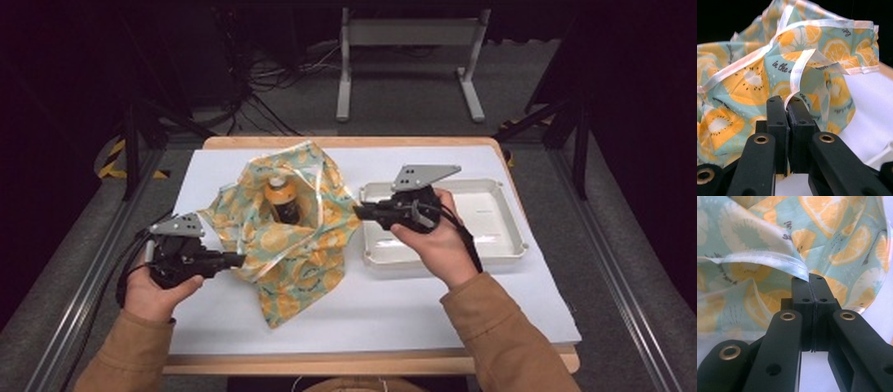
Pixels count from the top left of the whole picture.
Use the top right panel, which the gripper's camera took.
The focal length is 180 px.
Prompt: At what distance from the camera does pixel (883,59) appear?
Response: Estimated at 164.2 cm.

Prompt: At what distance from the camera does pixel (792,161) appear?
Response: Estimated at 8.3 cm.

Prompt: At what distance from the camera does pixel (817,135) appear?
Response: Estimated at 7.7 cm.

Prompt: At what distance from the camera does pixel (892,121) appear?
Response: Estimated at 34.3 cm.

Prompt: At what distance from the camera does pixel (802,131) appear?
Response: Estimated at 8.0 cm.

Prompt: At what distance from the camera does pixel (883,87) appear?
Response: Estimated at 41.0 cm.

